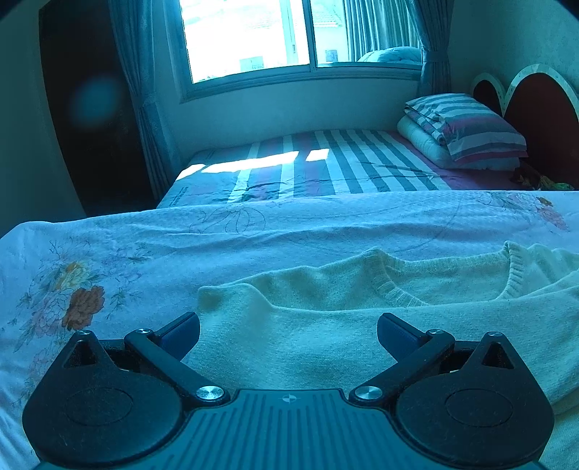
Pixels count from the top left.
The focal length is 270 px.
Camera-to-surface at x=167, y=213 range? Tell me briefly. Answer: 1.2 ft, roughly.
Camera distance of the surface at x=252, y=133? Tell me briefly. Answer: 5.4 ft or so.
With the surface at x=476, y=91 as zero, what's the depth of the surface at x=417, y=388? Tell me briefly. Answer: Roughly -4.0 ft.
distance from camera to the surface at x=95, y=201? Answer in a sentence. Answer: The depth is 6.0 ft.
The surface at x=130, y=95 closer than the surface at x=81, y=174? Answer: Yes
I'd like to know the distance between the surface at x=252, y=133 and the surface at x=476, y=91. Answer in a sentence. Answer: My estimate is 5.3 ft.
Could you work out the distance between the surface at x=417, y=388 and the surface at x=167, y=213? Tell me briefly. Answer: ~1.2 ft
